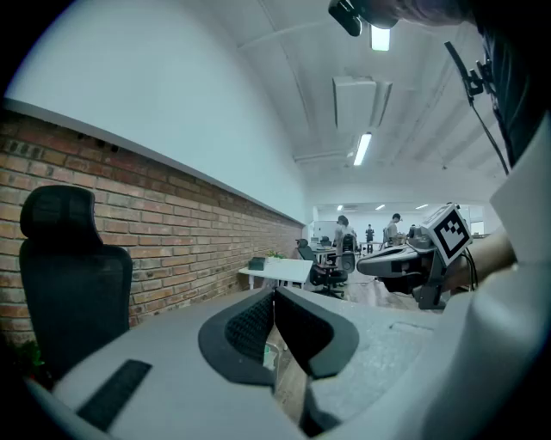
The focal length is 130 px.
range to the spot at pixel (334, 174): 13 ft
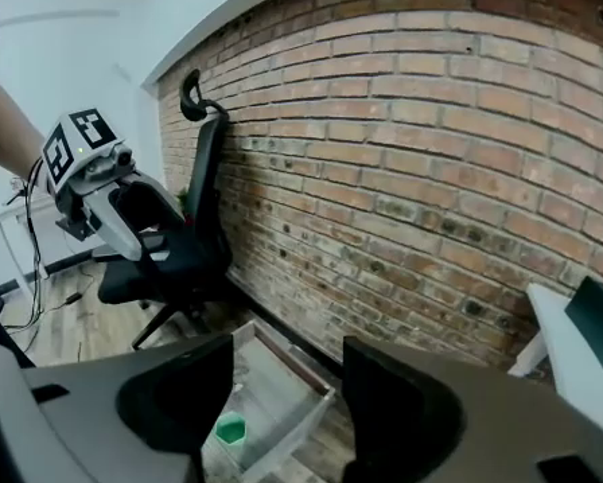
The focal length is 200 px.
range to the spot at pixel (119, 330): 3 ft
